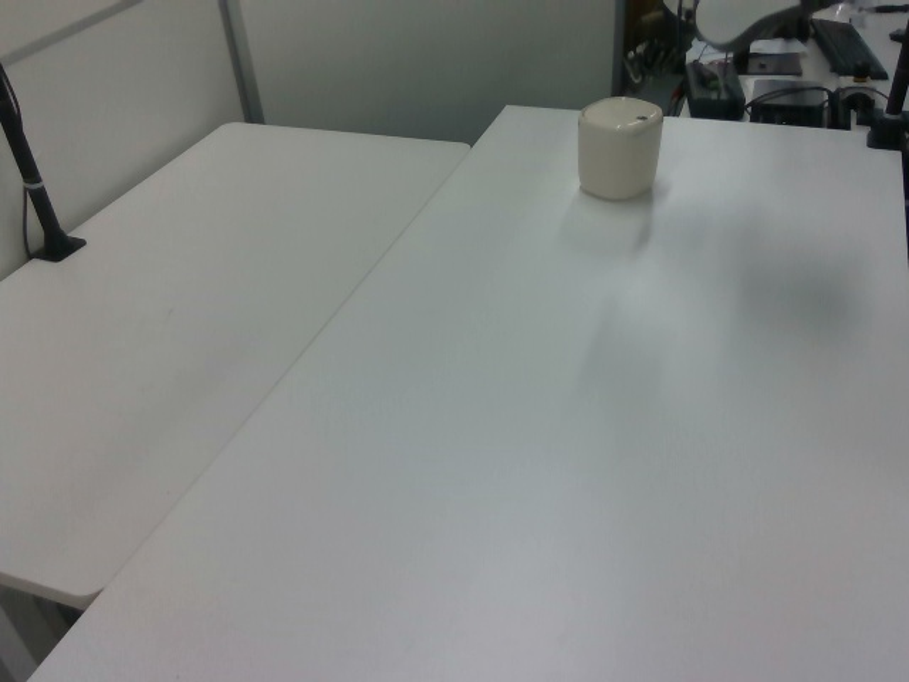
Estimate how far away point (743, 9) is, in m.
1.057
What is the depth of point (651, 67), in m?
1.333
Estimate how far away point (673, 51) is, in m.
1.316
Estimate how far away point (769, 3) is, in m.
1.038
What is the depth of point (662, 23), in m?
1.255
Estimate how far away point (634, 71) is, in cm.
132.2
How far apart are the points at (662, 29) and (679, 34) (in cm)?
2.6
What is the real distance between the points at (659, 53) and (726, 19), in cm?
23.6
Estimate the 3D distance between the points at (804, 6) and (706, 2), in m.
0.121
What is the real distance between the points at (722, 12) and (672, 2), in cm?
16.1
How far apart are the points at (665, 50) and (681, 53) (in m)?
0.050
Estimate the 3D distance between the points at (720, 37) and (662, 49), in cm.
22.2
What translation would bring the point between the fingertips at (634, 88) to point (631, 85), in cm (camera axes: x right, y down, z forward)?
-0.8, 0.0, -1.6
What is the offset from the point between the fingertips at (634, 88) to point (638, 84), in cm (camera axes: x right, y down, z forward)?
0.2, 0.0, -2.4
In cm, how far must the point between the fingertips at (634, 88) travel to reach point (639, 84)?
2.7
